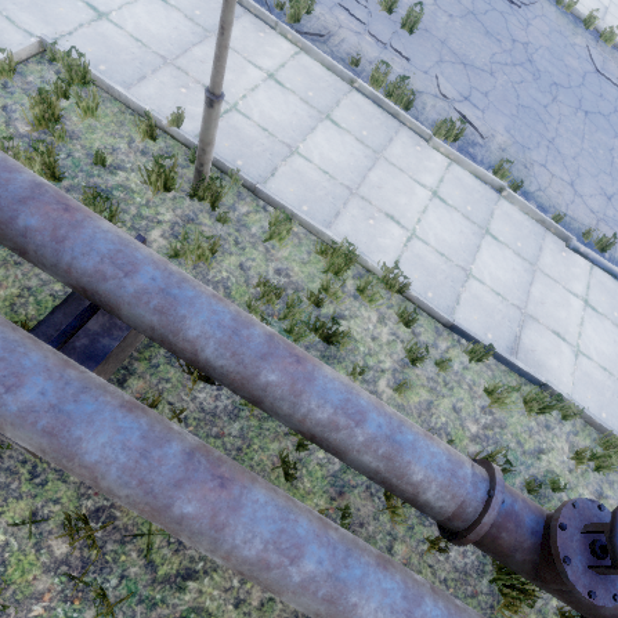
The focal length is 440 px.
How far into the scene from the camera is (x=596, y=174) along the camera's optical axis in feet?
29.0

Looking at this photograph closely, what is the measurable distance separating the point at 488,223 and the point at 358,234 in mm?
2445

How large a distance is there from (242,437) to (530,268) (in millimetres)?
5186

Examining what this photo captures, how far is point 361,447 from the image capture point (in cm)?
326

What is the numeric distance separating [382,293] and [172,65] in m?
4.15

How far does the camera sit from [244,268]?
5.10m

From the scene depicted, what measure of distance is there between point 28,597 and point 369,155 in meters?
6.37

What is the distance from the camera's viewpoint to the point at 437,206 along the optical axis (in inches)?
265

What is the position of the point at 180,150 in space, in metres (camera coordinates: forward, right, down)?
(5.60, -1.55, -1.91)

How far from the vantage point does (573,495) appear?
5.12 metres

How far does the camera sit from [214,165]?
562cm

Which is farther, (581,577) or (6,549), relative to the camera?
(6,549)

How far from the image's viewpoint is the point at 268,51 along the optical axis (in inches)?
278

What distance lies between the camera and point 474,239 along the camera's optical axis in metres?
6.67

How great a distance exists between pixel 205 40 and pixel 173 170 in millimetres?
2705

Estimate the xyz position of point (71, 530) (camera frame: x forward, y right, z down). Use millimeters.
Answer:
(3404, -1821, 1712)

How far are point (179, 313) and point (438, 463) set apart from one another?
226cm

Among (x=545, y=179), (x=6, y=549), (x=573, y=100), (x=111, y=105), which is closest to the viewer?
(x=6, y=549)

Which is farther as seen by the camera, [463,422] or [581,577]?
[463,422]

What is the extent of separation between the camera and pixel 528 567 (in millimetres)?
3318

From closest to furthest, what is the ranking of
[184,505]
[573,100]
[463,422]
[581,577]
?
[184,505], [581,577], [463,422], [573,100]

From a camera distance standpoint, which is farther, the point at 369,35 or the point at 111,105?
the point at 369,35

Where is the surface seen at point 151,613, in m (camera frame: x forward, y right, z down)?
(3.37, -1.22, 2.37)
